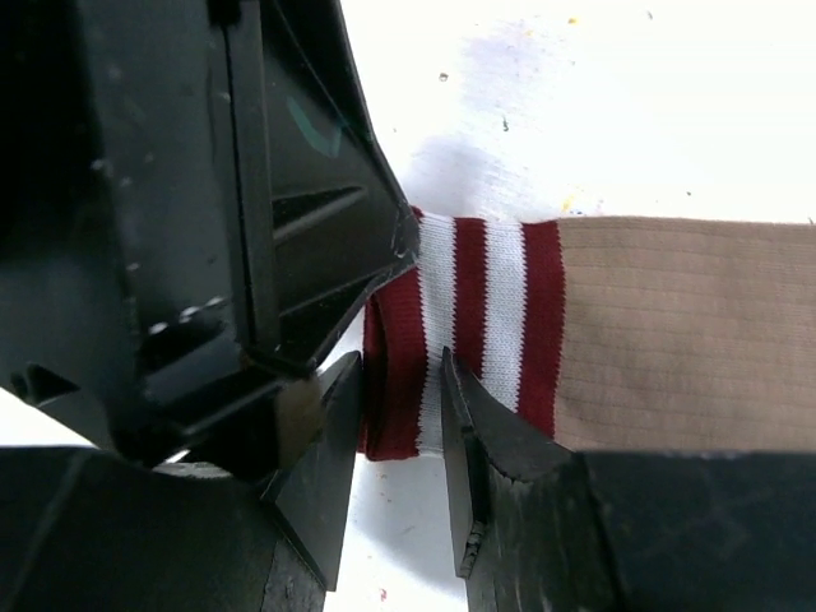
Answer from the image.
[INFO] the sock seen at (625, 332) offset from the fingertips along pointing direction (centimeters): 0.7
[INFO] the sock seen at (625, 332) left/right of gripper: right
